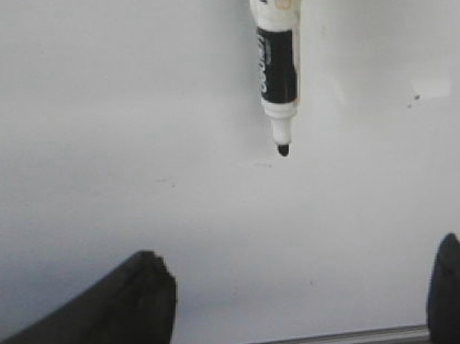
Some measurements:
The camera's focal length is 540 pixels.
Operator: The small label at (275, 45) — how wide is it in reality?
Robot: 1.2 centimeters.
